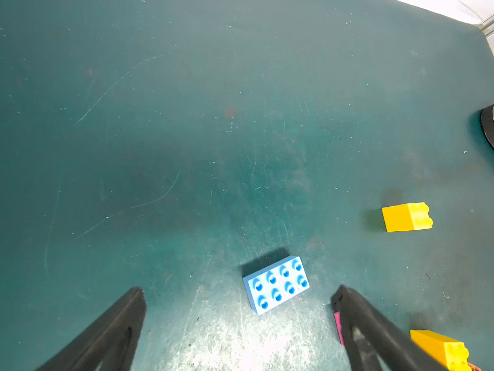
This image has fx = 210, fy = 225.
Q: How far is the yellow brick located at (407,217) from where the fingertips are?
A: 0.269 m
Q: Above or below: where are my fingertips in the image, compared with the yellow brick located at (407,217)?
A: Below
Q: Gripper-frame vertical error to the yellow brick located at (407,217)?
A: Down 0.067 m
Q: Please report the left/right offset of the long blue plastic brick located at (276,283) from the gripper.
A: Right 0.034 m
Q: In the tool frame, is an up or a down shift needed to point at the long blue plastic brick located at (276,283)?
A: Down
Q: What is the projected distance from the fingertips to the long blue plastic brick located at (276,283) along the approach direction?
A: 0.080 m
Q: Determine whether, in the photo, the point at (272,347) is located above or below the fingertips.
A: Below
